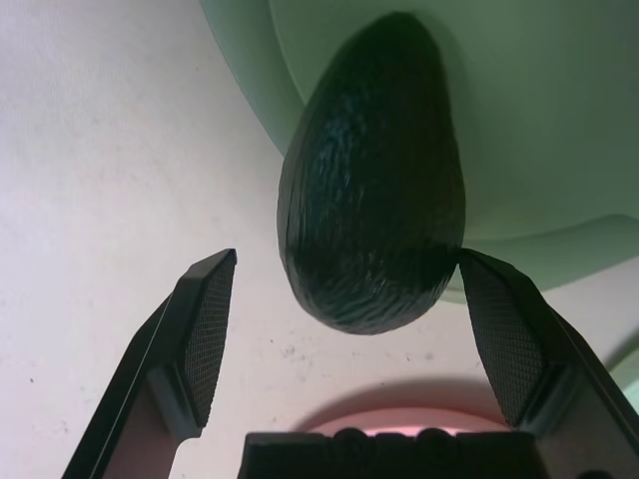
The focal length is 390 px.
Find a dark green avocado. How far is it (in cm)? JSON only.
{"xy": [371, 205], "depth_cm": 10.1}
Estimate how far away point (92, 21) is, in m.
0.13
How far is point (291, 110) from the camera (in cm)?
14.0
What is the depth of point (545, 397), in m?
0.08
